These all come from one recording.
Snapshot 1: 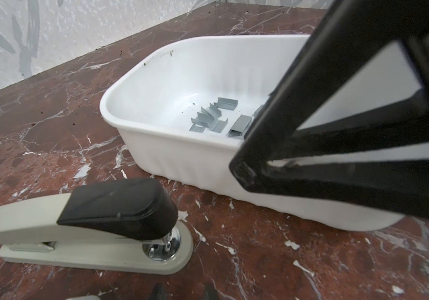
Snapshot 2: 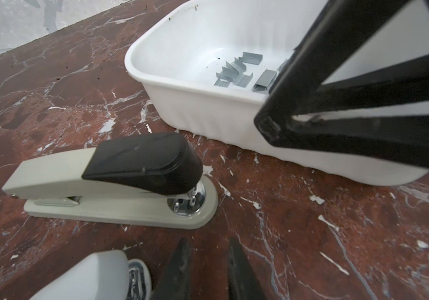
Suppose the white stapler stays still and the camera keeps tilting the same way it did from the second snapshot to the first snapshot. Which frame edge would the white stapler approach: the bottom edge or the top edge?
the bottom edge
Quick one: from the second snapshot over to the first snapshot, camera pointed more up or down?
up
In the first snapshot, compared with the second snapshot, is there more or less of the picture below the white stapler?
less
